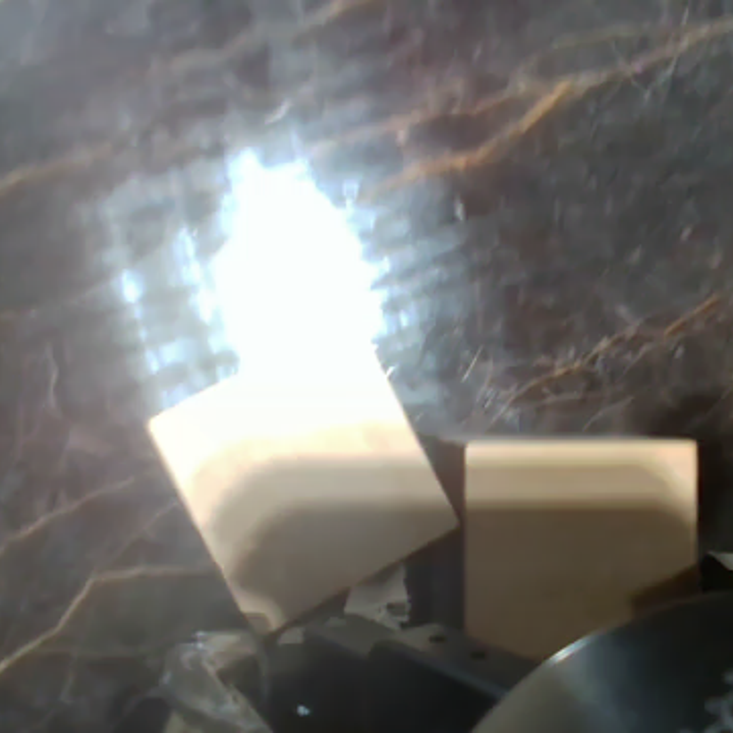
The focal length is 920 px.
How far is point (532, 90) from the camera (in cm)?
24.6
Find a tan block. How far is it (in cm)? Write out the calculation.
Position in the image: (579, 505)
Endpoints: (467, 548), (695, 548)
Apparent span = 695 - 467 = 228 px
Actual span ≈ 4.9 cm
Distance = focal length × actual span / apparent span = 920 × 4.9 / 228 = 19.8 cm
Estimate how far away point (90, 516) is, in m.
0.231
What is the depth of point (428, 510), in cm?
19.3
